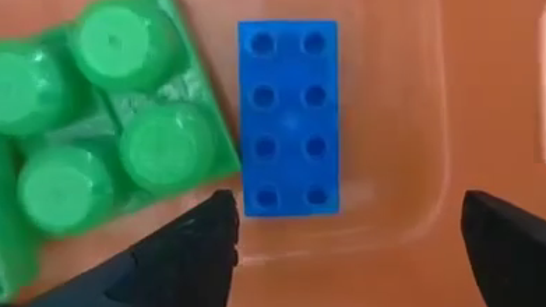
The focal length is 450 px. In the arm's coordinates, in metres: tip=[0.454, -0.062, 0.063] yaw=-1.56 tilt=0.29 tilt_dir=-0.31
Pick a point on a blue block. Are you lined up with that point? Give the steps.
Blue block: pixel (288, 117)
Where the gripper would land: (342, 200)
Error right in the image ≈ -0.016 m
Error up in the image ≈ 0.024 m
Image right, in the arm's axes = (cos(yaw), sin(yaw)) = (cos(-1.56), sin(-1.56)) = (0.011, -1.000)
Image up, in the arm's axes = (-sin(yaw), cos(yaw)) = (1.000, 0.011)
Move = error right × image right + error up × image up = -0.016 × (0.011, -1.000) + 0.024 × (1.000, 0.011) = (0.024, 0.016) m
Target = tip + move = (0.454, -0.062) + (0.024, 0.016) = (0.478, -0.046) m
Length of the move = √(0.024² + 0.016²) = 0.029 m
Lined up (within 0.02 m)? 0.029 ≥ 0.02, so no
